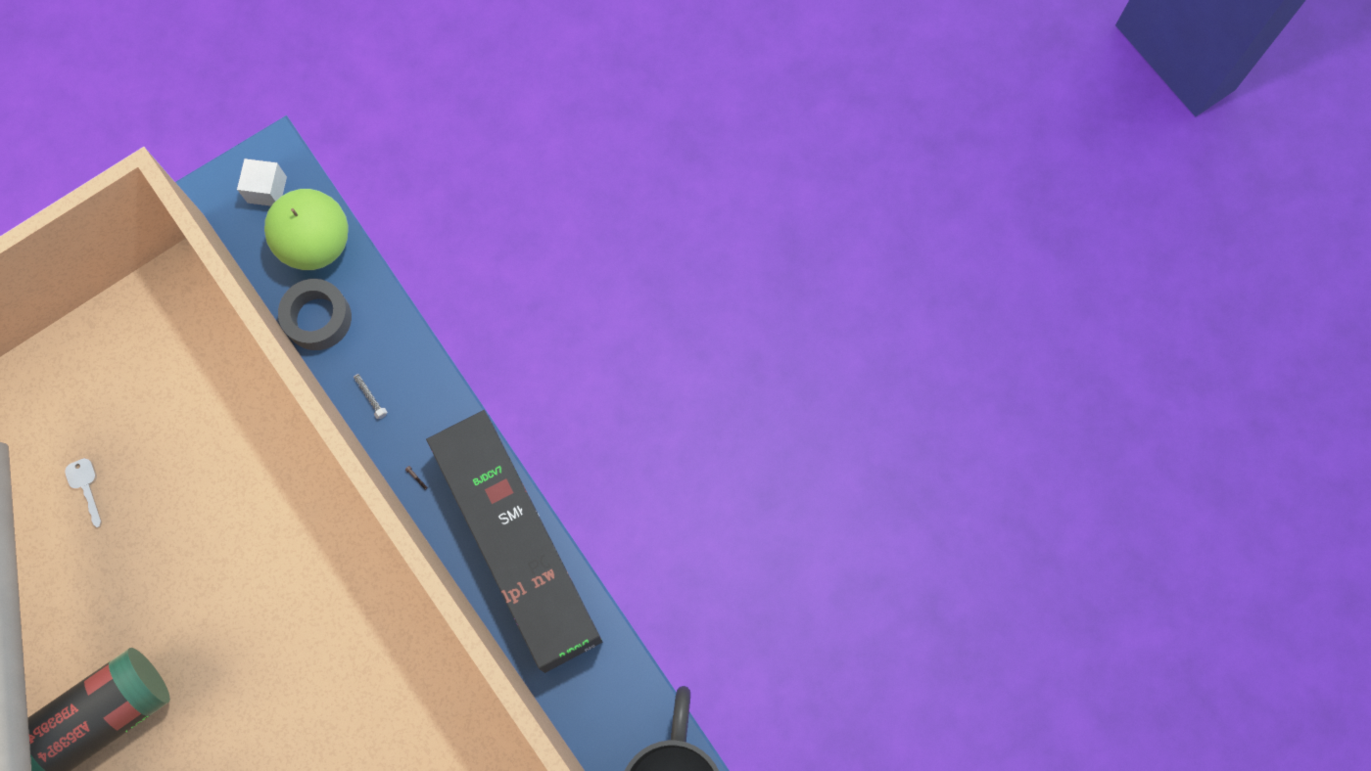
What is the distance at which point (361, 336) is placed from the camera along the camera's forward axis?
1051mm

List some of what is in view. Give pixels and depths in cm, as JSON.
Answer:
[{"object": "mug", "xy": [674, 754], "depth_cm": 96.2}, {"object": "key", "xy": [84, 482], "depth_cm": 101.5}]

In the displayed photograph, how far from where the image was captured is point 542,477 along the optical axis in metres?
1.869

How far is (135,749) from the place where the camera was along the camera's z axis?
96.7cm

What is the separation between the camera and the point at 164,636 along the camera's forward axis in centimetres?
98.8

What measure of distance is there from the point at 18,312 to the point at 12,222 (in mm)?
1085

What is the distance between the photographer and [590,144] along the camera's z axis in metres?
2.001

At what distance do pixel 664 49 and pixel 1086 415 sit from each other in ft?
2.618

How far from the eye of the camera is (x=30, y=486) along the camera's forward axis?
101.8 centimetres

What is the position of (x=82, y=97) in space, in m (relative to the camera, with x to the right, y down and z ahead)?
(-0.876, -0.419, 2.027)

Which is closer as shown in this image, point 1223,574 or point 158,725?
point 158,725

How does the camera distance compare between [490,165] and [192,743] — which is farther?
[490,165]

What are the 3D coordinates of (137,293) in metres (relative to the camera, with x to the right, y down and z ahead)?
(-0.416, -0.070, 1.058)

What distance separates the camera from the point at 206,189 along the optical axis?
108.4 centimetres

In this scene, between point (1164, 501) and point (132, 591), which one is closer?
point (132, 591)

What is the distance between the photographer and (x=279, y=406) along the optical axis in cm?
103.3

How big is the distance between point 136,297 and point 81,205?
116mm

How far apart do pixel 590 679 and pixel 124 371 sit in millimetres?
418
